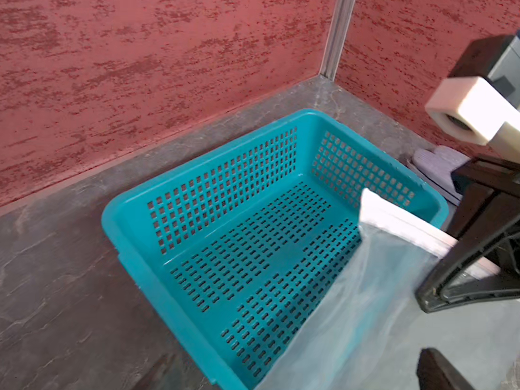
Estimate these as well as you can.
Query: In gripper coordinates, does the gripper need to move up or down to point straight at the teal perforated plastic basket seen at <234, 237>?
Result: Down.
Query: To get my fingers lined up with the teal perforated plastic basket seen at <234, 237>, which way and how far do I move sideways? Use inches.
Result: 3.6 in left.
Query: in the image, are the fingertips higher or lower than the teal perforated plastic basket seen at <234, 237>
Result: Lower.
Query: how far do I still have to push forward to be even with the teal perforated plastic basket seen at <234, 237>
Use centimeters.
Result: Around 30.9 cm.
